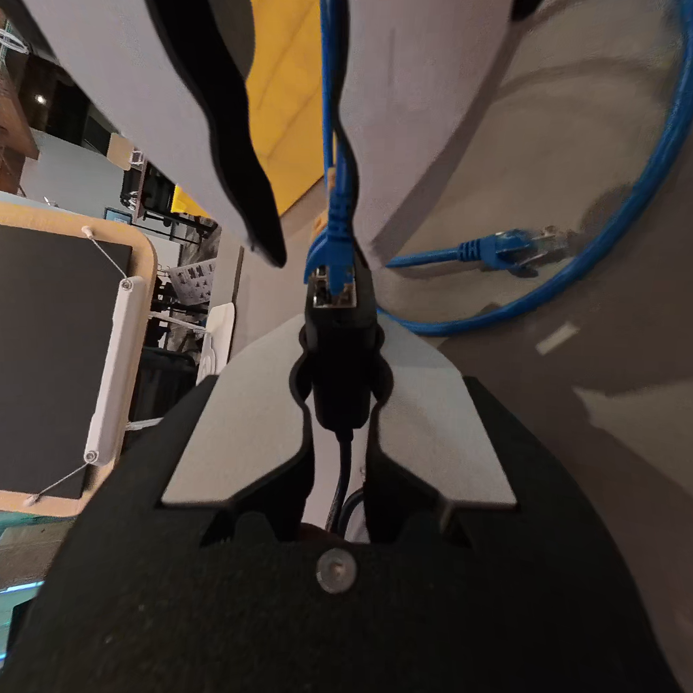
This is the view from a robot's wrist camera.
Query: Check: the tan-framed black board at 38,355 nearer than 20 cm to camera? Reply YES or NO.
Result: NO
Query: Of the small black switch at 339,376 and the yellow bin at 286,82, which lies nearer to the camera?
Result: The small black switch
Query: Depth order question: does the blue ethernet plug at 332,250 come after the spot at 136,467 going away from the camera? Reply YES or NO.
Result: YES
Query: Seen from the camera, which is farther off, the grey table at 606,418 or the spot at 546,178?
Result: The spot at 546,178
